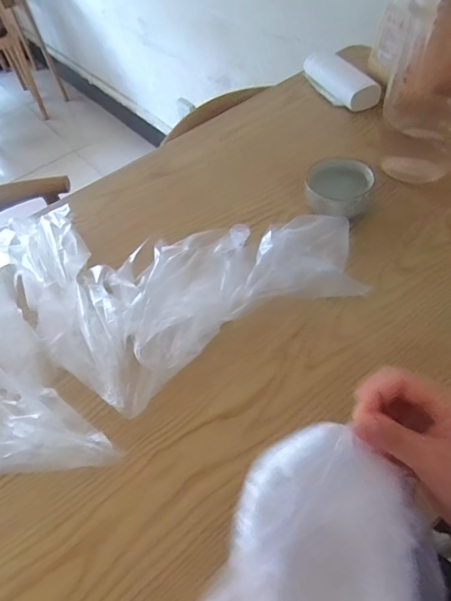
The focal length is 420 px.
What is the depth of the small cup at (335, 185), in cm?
53.0
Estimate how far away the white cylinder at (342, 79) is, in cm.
71.1
